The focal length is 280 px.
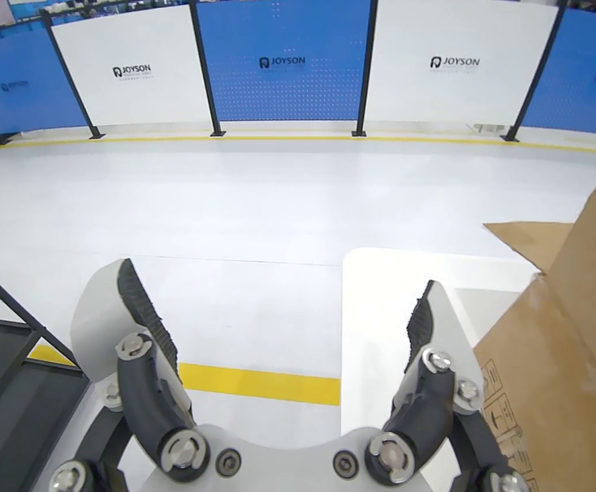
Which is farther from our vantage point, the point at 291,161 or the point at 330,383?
the point at 291,161

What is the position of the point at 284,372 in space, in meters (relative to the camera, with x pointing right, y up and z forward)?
(-0.054, -0.492, 1.049)

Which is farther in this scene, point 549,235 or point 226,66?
point 226,66

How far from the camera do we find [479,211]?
74.61 inches

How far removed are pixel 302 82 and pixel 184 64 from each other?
3.677 feet

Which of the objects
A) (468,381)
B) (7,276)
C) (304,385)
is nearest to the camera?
(468,381)

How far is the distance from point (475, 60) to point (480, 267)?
2836mm

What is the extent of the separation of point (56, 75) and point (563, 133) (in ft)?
17.192

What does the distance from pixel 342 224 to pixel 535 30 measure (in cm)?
241.3

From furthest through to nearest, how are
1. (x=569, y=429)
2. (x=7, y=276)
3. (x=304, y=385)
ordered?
(x=7, y=276) > (x=304, y=385) > (x=569, y=429)

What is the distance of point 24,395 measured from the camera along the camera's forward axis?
2.792 feet

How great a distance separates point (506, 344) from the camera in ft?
0.899

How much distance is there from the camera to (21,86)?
2.794 meters

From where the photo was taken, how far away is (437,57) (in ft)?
8.107

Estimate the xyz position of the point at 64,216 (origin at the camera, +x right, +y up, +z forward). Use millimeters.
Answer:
(-1640, 217, 1841)

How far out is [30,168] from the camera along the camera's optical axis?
8.064 ft

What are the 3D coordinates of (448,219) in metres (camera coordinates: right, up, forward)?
(0.959, 0.169, 1.816)

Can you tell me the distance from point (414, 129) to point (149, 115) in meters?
2.733

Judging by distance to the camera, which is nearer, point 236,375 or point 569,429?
point 569,429

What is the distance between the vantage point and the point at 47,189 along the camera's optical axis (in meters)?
2.142

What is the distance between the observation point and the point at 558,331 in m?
0.216

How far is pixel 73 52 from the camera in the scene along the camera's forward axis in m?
2.594
